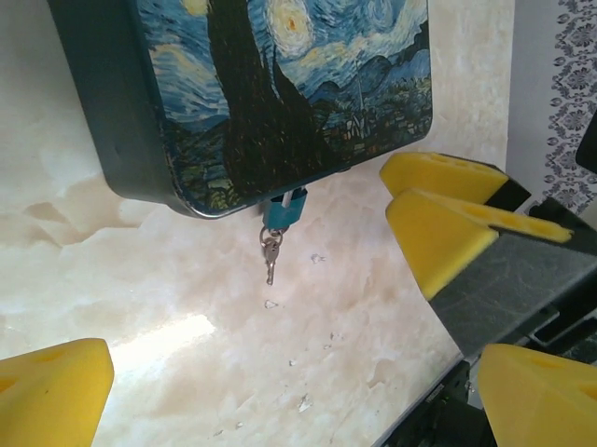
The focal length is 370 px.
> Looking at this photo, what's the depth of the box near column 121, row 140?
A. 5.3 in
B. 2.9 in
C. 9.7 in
A.
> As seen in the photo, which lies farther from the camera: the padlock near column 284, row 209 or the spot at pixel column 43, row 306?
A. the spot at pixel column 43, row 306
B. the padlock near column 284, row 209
B.
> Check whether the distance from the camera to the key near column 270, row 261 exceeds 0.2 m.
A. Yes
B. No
A.
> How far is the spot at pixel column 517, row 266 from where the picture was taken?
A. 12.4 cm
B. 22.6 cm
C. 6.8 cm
A.
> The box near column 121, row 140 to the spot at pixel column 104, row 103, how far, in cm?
1.6 cm
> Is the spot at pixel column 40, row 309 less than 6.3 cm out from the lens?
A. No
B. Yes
A.
